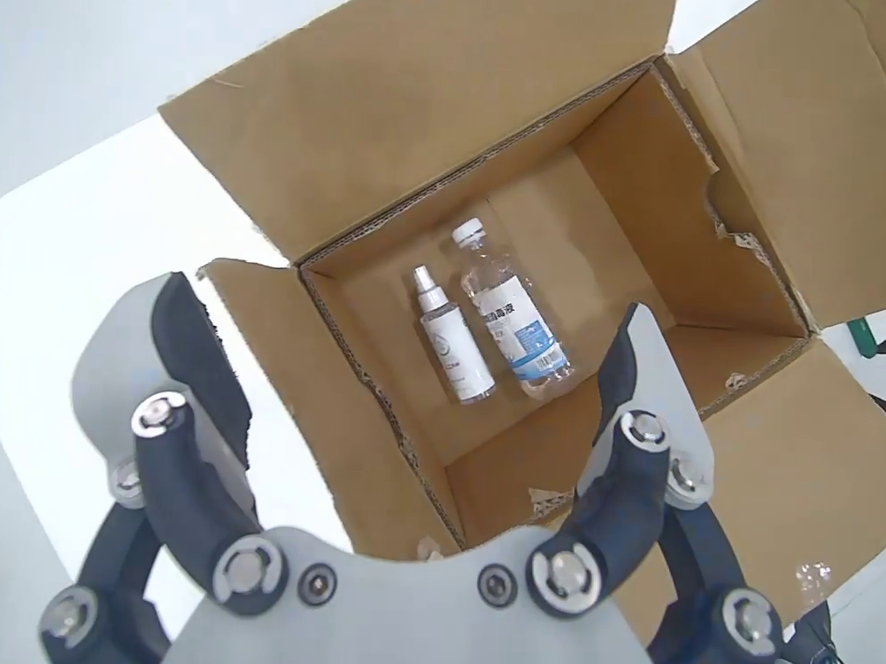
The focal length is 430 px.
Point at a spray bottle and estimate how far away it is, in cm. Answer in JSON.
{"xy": [453, 336], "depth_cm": 40.5}
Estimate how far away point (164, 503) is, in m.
0.069
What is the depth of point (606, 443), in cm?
8.5
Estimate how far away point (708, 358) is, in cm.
34.5
